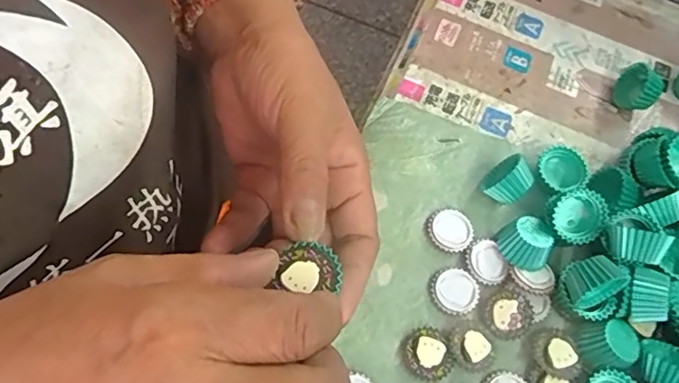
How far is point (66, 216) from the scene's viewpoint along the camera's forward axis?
25.8cm

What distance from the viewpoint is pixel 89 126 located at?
0.832 ft

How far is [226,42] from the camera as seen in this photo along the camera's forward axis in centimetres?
30.0

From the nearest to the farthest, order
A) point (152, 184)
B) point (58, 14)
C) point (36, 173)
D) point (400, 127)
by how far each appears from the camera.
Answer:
point (58, 14) < point (36, 173) < point (152, 184) < point (400, 127)

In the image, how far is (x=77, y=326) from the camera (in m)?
0.170

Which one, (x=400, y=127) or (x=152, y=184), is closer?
(x=152, y=184)

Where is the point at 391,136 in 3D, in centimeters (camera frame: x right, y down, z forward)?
(3.4, -3.6, 36.9)

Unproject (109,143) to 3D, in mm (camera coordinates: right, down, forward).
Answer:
(-107, -22, 260)

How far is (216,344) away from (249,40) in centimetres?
16.5

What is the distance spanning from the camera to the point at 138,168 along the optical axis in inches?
10.49

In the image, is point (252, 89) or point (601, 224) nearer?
point (252, 89)

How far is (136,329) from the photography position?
0.550 feet

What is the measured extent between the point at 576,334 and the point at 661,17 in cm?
28.1

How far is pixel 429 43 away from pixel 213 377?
30.5cm

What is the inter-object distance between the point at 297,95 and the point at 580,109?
0.769ft

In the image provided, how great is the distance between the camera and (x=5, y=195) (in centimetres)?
23.1

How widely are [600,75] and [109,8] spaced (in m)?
0.340

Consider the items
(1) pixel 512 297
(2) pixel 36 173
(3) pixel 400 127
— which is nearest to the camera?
(2) pixel 36 173

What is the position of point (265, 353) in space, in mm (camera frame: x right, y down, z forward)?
(-24, 53, 183)

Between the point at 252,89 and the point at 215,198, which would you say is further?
the point at 215,198

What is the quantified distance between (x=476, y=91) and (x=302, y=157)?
0.610 ft

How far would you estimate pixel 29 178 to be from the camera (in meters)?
0.240

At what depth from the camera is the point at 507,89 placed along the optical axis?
39.7 centimetres
